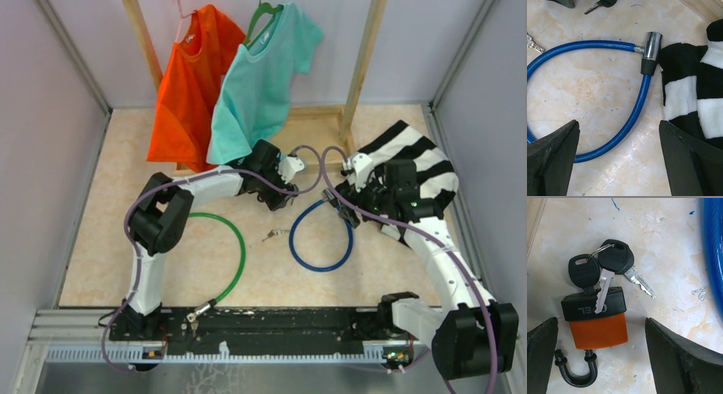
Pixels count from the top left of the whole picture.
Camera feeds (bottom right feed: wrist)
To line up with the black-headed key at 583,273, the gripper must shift left.
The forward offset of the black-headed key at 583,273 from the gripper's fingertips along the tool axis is 0.6 in.
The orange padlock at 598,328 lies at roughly 5.2 in from the camera.
